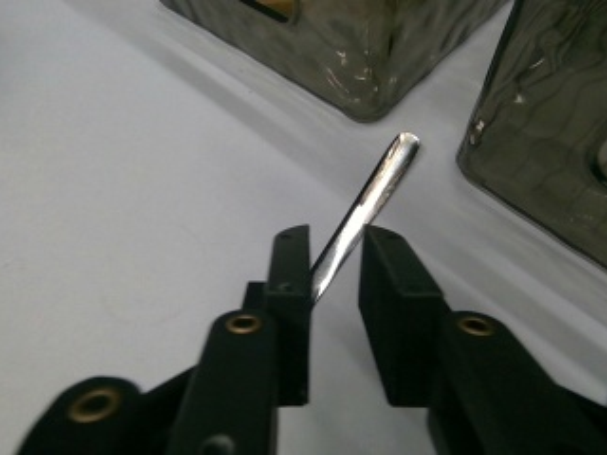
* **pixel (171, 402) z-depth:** 6 cm.
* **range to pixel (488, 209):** 14 cm.
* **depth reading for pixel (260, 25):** 16 cm.
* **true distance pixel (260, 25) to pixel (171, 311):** 12 cm.
